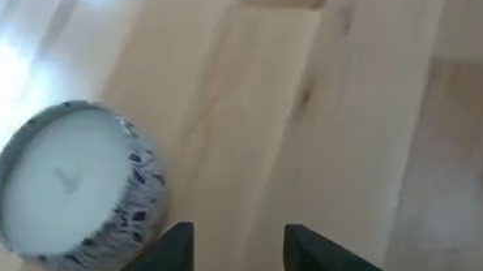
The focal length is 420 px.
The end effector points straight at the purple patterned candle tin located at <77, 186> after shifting 5.3cm to the left and 0.2cm up.
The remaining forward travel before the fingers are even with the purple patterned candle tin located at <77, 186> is 3.9cm.
